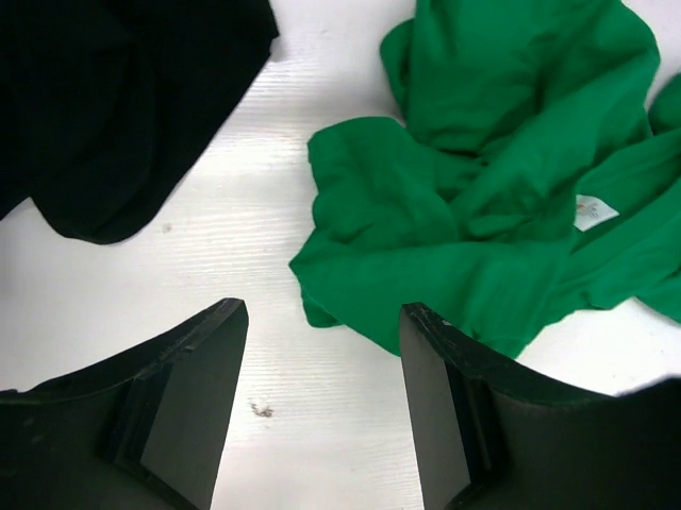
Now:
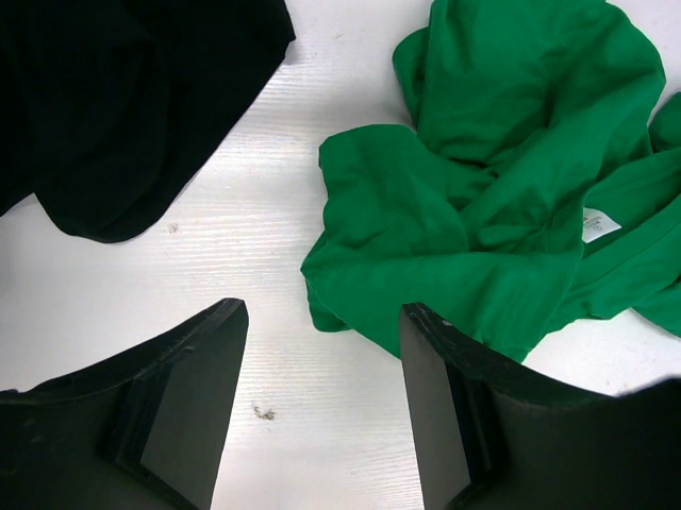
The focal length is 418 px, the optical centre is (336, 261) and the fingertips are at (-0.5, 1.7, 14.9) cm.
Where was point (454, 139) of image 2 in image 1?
[444, 130]
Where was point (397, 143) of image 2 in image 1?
[383, 136]
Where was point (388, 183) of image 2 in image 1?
[376, 176]
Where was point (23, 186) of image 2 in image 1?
[19, 190]
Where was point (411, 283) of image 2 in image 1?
[398, 275]
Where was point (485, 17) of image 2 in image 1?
[470, 4]
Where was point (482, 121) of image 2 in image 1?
[471, 110]
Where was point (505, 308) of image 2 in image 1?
[494, 299]
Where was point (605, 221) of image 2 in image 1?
[602, 208]
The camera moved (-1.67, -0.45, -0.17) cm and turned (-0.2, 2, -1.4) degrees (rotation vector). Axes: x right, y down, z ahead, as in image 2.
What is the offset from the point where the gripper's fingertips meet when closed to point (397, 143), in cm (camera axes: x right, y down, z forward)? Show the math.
Same point in image 1: (383, 136)
Lens distortion: small
With the camera's turn undone = (383, 136) rotated by (0.2, -2, 1.4) degrees = (371, 136)
Parallax in x = 371 - 397 = -26 px
Pixels from centre = 371 - 336 = 35 px
Depth = (focal length * move right - pixels from centre * move ahead) / parallax = (418 * (-1.67) - 35 * (-0.17)) / (-26) = (-698.06 - (-5.95)) / (-26) = -692.11 / (-26) = 26.6 cm
Right of the camera = (x - centre x) * depth / focal length = (397 - 336) * 26.6 / 418 = 3.9 cm
Down from the camera = (y - centre y) * depth / focal length = (143 - 261) * 26.6 / 418 = -7.5 cm
Offset = (right, down, depth) - fingertips = (3.9, -7.5, 26.6) - (-0.5, 1.7, 14.9) = (4.4, -9.2, 11.7) cm
Between the fingers? no
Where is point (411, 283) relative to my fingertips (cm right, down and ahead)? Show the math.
Same point in image 1: (398, 275)
Lens distortion: small
With the camera's turn undone = (398, 275) rotated by (0.2, -2, 1.4) degrees = (383, 275)
Parallax in x = 383 - 411 = -28 px
Pixels from centre = 383 - 336 = 47 px
Depth = (focal length * move right - pixels from centre * move ahead) / parallax = (418 * (-1.67) - 47 * (-0.17)) / (-28) = (-698.06 - (-7.99)) / (-28) = -690.07 / (-28) = 24.6 cm
Right of the camera = (x - centre x) * depth / focal length = (411 - 336) * 24.6 / 418 = 4.4 cm
Down from the camera = (y - centre y) * depth / focal length = (283 - 261) * 24.6 / 418 = 1.3 cm
Offset = (right, down, depth) - fingertips = (4.4, 1.3, 24.6) - (-0.5, 1.7, 14.9) = (4.9, -0.4, 9.7) cm
Between the fingers? no
